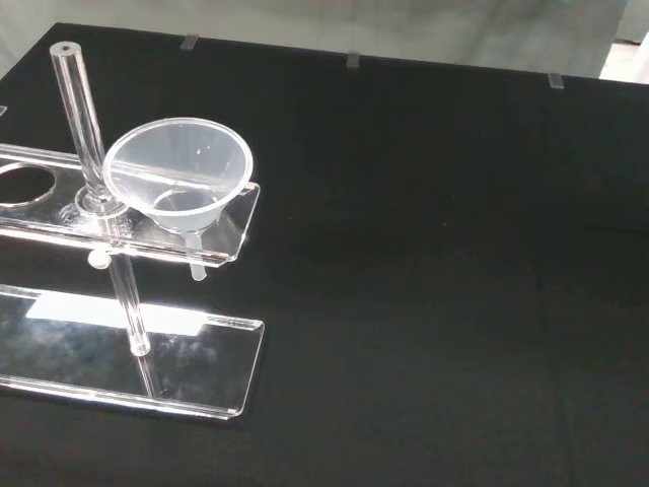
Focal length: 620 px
Given the point at (272,17) and the point at (33,392), return the one closer to the camera. Tell me briefly. Closer: the point at (33,392)
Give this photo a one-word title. Funnel
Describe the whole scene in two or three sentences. A clear plastic stand with an upright rod sits on a black-covered surface, and a translucent funnel rests in its upper shelf. The stand is at the left of the view, and the rest of the dark surface is mostly empty. Small pieces of tape are visible along the far edge, with a grey area beyond.
distance from camera to the funnel located at (179,180)? No need to be exact. Tell me briefly. About 0.41 metres from the camera.
What's the depth of the point at (447,456) in this frame? No need to be exact. Tell me briefly. It's about 0.49 metres away.
Camera distance of the point at (394,353)? No need to be exact. Tell me briefly. The point at (394,353) sits about 0.55 metres away.
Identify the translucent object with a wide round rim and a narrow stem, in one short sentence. It is a plastic funnel.
